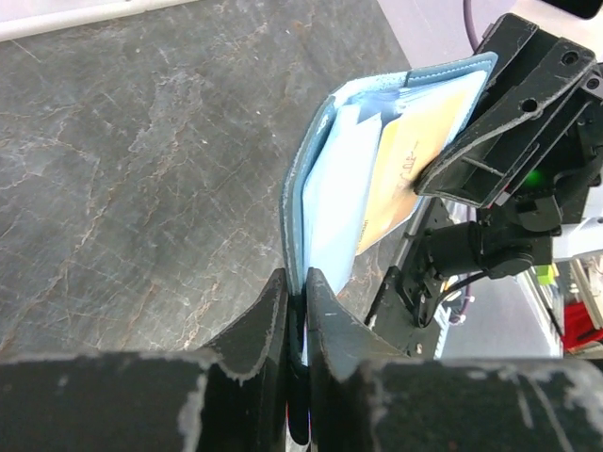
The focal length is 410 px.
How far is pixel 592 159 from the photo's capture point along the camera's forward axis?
12.27 inches

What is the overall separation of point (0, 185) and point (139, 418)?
22.2 centimetres

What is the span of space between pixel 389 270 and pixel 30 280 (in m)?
0.35

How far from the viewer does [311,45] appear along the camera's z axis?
1.473 ft

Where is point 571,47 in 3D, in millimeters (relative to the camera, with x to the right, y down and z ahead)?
(144, -96, 215)

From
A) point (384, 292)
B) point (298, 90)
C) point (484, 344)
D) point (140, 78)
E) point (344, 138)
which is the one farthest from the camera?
point (484, 344)

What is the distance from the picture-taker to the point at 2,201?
0.20 m

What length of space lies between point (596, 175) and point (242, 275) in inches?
11.41

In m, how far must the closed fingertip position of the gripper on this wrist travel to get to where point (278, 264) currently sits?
0.18

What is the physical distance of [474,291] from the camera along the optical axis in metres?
0.62

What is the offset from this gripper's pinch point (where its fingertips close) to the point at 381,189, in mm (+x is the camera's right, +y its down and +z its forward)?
(37, -35, 33)

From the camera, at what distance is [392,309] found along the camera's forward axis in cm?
43.8

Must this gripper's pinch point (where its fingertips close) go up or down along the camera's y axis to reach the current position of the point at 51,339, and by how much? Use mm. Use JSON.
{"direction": "down", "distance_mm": 38}

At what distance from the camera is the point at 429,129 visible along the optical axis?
17.7 centimetres

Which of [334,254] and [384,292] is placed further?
[384,292]

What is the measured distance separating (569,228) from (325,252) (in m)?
0.36

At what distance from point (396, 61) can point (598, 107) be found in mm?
382

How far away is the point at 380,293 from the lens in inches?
17.08

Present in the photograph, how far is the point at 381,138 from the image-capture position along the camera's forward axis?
0.504 ft

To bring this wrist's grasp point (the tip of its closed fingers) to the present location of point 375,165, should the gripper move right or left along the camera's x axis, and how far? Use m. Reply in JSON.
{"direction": "right", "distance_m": 0.031}

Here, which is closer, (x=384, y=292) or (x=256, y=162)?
(x=256, y=162)

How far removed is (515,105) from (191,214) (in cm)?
20.9

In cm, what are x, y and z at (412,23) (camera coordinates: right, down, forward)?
(17.7, -32.5, 64.8)

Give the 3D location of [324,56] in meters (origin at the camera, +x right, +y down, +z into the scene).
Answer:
(0.026, -0.193, 0.464)

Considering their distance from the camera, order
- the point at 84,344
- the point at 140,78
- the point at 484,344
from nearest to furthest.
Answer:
the point at 84,344, the point at 140,78, the point at 484,344

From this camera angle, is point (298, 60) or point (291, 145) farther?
point (298, 60)

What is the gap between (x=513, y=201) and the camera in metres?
0.35
